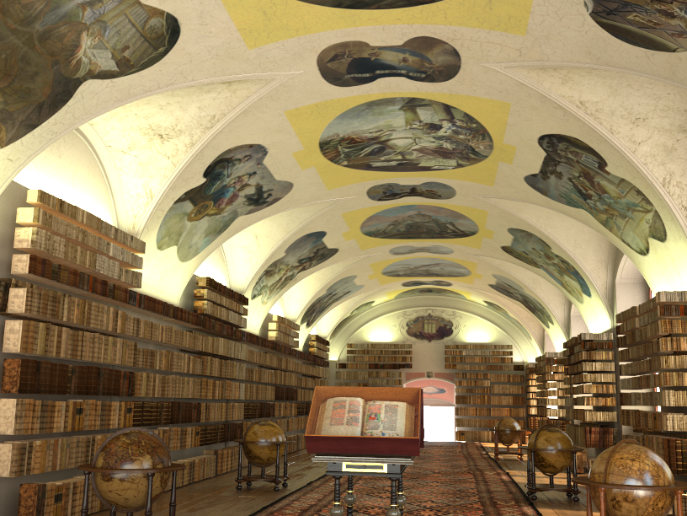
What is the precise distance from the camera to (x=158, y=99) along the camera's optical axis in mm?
12859

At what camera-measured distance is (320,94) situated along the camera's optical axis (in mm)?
13808

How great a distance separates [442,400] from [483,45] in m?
31.4

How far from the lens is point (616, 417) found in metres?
20.7

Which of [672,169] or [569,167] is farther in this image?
[569,167]

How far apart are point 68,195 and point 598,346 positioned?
14.6m

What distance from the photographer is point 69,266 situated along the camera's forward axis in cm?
1233

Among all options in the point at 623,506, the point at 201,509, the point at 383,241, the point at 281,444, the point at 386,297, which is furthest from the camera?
the point at 386,297

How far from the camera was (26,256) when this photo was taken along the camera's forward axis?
10.8 metres

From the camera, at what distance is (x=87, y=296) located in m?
13.0

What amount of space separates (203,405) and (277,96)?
8.30m

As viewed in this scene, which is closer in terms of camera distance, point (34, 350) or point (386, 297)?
point (34, 350)

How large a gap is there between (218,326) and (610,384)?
1116cm

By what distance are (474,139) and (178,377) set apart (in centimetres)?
828

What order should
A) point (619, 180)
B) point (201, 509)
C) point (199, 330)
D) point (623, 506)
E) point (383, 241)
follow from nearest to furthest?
point (623, 506) → point (201, 509) → point (619, 180) → point (199, 330) → point (383, 241)

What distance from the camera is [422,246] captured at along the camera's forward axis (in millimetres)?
27517

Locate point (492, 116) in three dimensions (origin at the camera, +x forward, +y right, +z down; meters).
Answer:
(14.47, 2.89, -2.73)

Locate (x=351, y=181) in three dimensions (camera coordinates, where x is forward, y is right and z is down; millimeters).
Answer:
(19134, 204, -1949)

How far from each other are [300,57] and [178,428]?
865 centimetres

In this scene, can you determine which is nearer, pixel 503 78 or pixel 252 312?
pixel 503 78

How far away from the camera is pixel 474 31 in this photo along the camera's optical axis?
37.4 ft

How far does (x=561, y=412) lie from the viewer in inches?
1102

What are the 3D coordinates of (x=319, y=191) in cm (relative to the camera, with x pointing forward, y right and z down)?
(1931, -62, -171)
